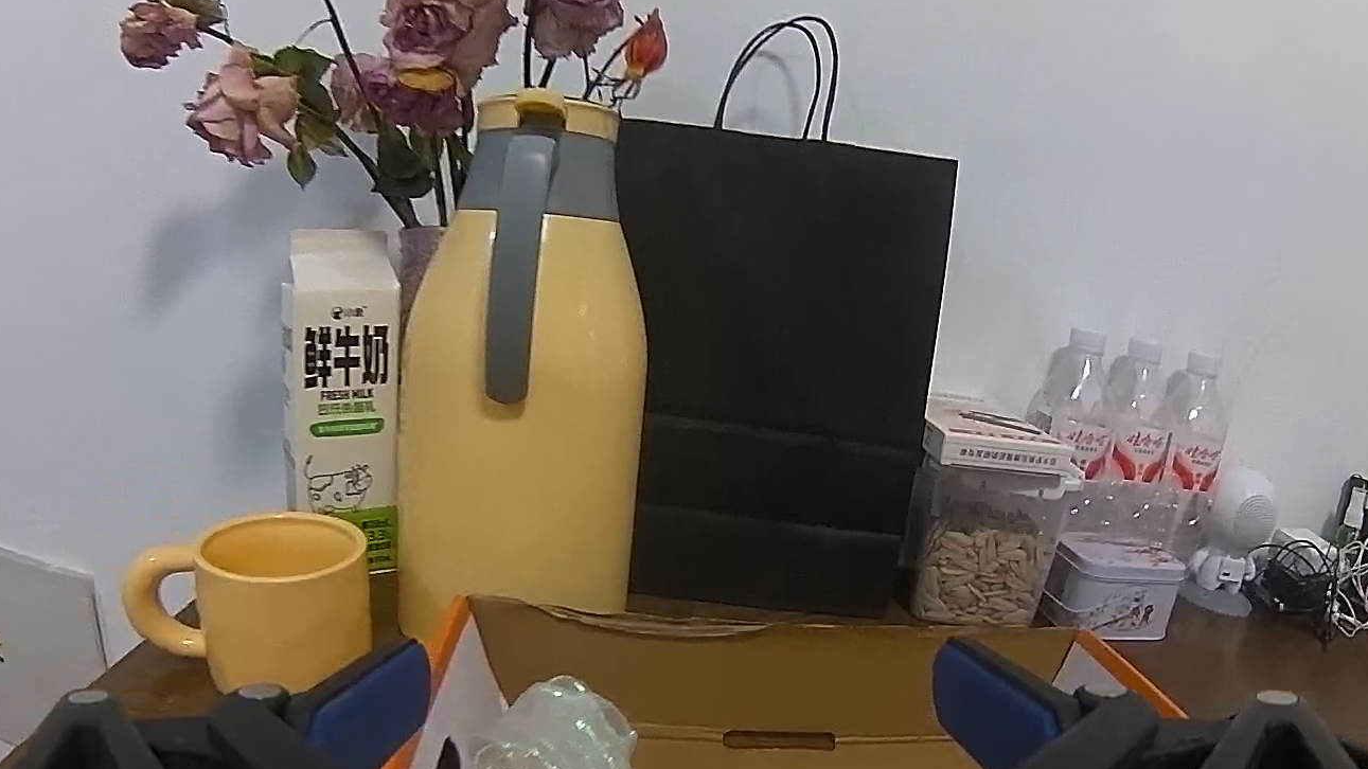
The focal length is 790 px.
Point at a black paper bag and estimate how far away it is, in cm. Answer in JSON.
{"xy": [791, 264], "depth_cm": 51.2}
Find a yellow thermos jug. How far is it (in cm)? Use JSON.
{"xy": [526, 335], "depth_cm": 35.0}
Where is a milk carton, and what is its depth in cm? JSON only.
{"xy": [343, 292], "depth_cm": 46.3}
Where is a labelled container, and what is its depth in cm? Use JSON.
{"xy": [1114, 589], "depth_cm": 52.6}
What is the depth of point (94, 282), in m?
0.633
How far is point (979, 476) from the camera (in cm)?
50.3
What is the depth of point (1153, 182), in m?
0.583
